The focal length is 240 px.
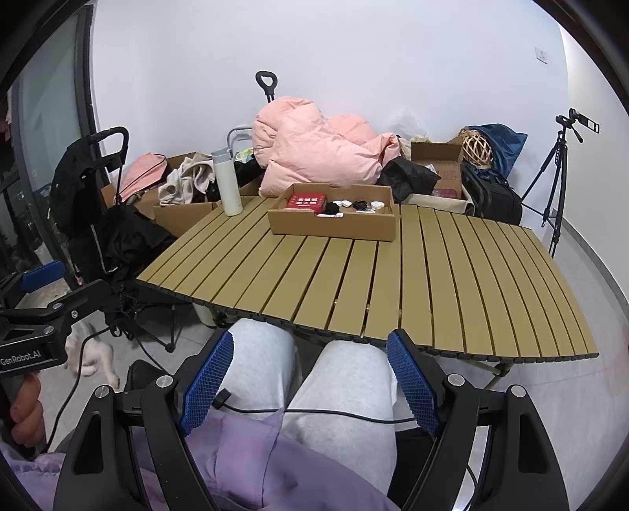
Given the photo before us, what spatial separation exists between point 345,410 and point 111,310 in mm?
969

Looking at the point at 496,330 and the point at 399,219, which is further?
the point at 399,219

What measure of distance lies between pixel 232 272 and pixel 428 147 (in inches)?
30.32

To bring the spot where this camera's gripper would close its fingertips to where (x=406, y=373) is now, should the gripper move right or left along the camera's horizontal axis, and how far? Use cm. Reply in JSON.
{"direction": "right", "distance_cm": 3.9}

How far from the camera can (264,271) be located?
0.507 m

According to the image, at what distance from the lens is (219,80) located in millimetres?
1040

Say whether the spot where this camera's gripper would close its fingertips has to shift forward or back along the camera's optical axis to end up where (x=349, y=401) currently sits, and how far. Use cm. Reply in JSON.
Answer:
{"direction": "forward", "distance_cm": 14.6}

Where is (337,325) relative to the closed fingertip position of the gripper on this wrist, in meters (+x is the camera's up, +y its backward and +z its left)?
(-0.059, -0.254, -0.043)

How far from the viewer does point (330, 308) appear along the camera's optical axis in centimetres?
41.4

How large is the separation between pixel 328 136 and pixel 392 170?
9.86 inches

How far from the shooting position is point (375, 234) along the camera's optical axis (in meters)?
0.555

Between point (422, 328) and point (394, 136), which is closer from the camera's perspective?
point (422, 328)

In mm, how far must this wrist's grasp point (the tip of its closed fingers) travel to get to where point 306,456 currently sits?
160

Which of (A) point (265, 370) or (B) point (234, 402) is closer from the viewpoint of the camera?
(B) point (234, 402)

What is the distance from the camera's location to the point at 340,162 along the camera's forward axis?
0.706 m

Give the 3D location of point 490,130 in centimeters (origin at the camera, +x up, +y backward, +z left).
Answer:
(63.7, -76.1, -84.3)

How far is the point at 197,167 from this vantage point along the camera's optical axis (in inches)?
34.51

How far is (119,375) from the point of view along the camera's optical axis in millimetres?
775

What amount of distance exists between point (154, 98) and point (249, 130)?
0.883 metres

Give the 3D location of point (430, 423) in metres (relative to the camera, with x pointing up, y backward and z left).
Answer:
(-0.053, -0.062, -0.041)

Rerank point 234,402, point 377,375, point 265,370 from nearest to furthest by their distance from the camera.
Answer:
point 234,402, point 377,375, point 265,370

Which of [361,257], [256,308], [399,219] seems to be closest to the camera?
[256,308]

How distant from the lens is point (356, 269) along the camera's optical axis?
491 millimetres

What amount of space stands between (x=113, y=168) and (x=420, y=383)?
1.237m

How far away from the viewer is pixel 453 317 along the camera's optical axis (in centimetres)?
36.6

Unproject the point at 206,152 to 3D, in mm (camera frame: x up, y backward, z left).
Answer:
(741, -1347, 674)

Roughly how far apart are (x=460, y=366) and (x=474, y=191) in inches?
25.64
